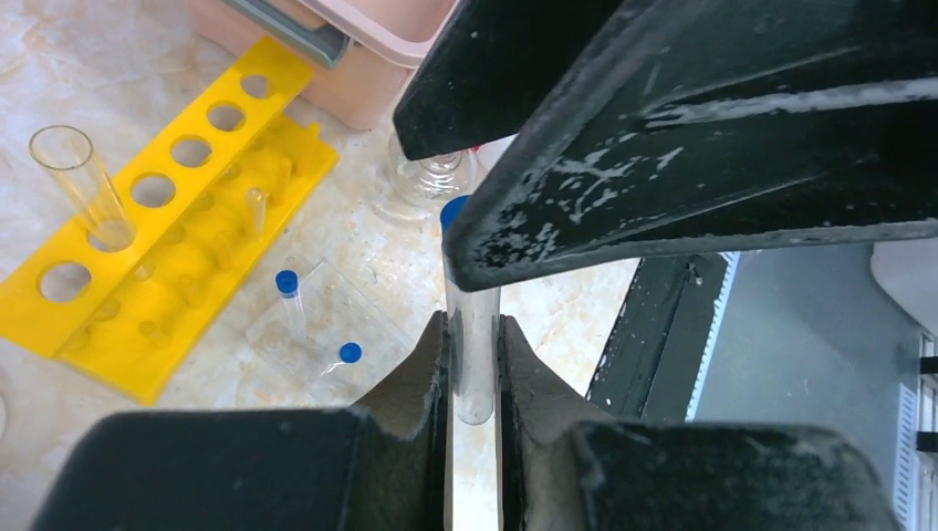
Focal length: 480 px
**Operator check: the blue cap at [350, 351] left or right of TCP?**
Left.

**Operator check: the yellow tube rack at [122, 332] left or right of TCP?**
Left.

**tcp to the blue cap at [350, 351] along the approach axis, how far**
68 millimeters.

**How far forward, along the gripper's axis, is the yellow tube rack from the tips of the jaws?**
83 millimeters.

